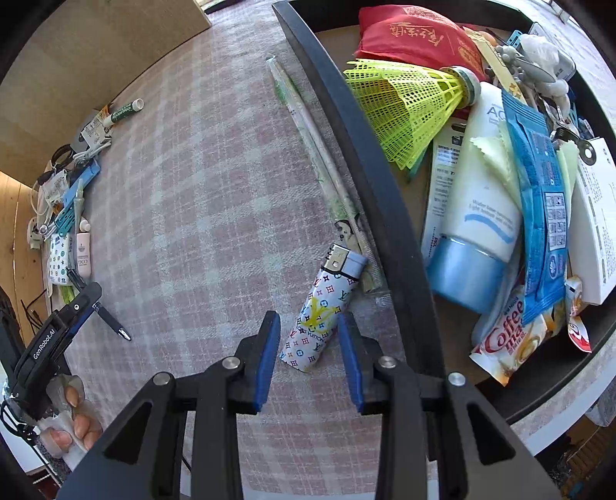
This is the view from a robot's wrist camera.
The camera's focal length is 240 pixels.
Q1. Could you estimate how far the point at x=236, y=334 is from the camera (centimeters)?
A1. Close to 15.5 centimeters.

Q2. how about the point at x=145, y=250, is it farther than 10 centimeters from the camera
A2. Yes.

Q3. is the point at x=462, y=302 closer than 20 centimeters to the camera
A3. Yes.

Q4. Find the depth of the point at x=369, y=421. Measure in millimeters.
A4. Looks like 135 millimeters.

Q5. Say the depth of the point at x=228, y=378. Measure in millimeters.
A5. About 67 millimeters from the camera.

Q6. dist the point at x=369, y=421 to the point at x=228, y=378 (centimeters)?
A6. Around 12.4 centimeters, point to point.

